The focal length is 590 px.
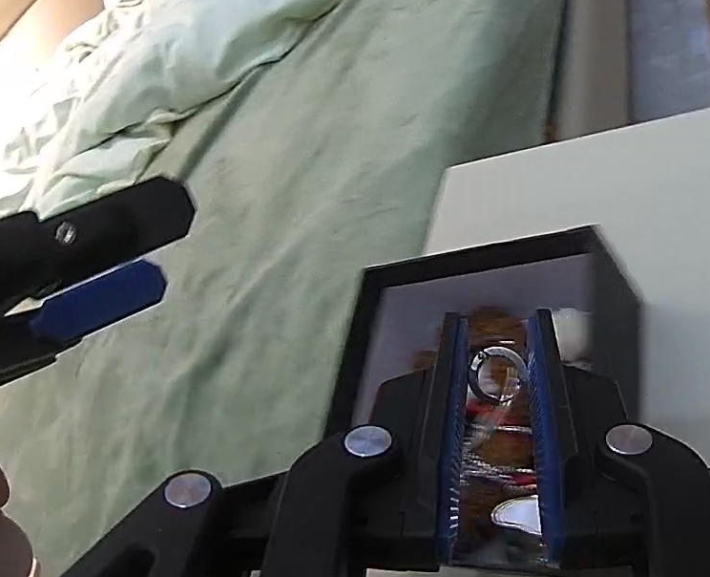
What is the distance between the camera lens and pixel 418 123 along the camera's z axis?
0.41 meters

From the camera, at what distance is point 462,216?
32.5 centimetres

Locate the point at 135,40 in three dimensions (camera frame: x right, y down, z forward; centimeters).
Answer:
(-45.1, -45.1, 102.3)

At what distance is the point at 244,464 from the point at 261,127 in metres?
0.36

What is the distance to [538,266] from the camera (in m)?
0.21

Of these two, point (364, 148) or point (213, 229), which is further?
point (213, 229)

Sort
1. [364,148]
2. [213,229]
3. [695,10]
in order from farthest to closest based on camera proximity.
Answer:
[695,10] → [213,229] → [364,148]

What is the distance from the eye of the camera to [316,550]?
6.7 centimetres

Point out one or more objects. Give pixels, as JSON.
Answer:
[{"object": "small silver ring", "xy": [492, 367]}]

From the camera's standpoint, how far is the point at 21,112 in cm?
122.5

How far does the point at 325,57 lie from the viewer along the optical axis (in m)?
0.59

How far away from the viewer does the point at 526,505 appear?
7.31 inches

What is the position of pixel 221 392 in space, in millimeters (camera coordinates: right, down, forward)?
(-95, 74, 404)

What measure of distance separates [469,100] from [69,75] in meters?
1.18

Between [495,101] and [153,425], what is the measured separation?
367 mm

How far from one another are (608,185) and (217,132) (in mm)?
524

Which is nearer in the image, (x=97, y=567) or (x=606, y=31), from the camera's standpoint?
(x=97, y=567)

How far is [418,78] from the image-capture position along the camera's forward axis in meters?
0.45
